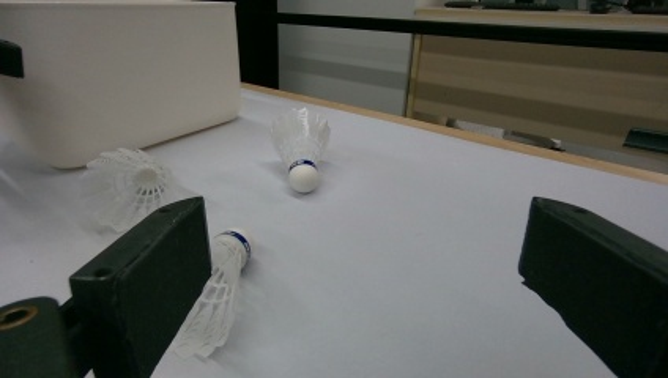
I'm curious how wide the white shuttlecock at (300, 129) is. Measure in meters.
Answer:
0.051
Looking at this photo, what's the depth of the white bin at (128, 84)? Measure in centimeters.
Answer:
34.2
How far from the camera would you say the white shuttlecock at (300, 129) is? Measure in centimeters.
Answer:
32.0
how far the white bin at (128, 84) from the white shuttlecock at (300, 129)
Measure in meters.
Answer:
0.184
